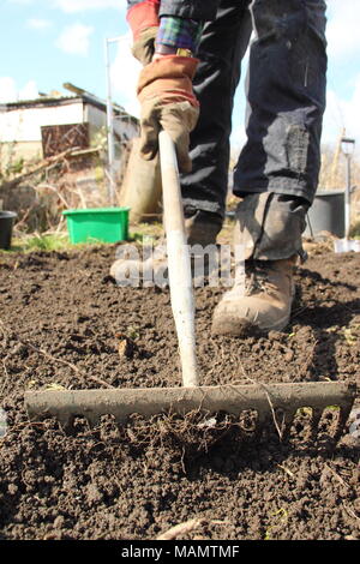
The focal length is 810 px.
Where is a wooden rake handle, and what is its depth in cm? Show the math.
Location: (178, 261)
Edge pixels: (163, 131), (190, 385)
Span in the image = sqrt((190 - 163)^2 + (385 - 131)^2) = 255 px
Actual span: about 40.1 cm
Depth = focal length * actual span / span in the image = 810 * 40.1 / 255 = 127.4 cm
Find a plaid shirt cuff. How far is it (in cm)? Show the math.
Location: (179, 33)
Edge pixels: (159, 29), (201, 37)
Span in the image = sqrt((201 - 159)^2 + (37 - 29)^2) = 43 px
Actual span: about 7.7 cm
Depth = focal length * actual span / span in the image = 810 * 7.7 / 43 = 145.0 cm
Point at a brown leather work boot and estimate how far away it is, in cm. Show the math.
Location: (257, 299)
Edge pixels: (214, 334), (295, 263)
Span in the image = sqrt((295 - 214)^2 + (334 - 263)^2) = 108 px
Actual span: about 19.5 cm
Depth = focal length * actual span / span in the image = 810 * 19.5 / 108 = 146.2 cm
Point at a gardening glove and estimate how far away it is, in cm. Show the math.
Location: (168, 106)
Edge pixels: (168, 55), (179, 169)
Span in the image = sqrt((179 - 168)^2 + (169 - 55)^2) = 115 px
Actual span: about 20.3 cm
Depth = focal length * actual span / span in the image = 810 * 20.3 / 115 = 143.0 cm
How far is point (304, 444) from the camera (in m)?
1.147
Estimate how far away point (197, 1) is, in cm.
144.2
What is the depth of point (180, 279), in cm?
126.3
